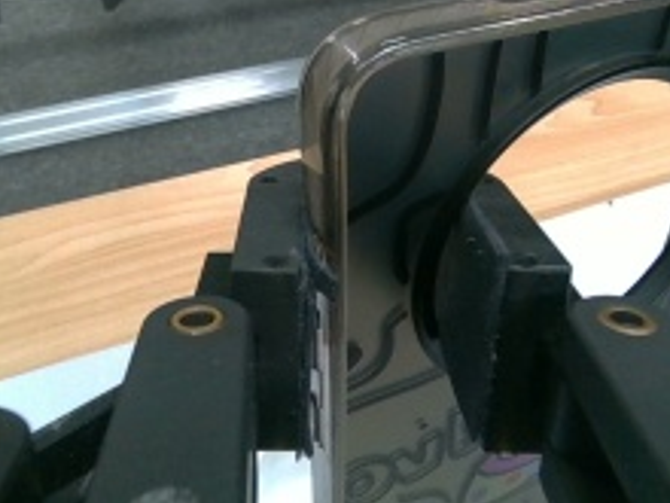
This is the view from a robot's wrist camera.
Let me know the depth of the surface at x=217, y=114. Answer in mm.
1292 mm.
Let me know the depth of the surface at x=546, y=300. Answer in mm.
80 mm.
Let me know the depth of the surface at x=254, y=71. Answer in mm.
1345 mm.
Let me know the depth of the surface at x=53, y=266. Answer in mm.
349 mm.
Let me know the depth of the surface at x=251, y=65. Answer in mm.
1370 mm.
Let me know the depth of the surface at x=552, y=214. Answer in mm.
416 mm.
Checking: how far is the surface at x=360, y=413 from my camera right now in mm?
105 mm.
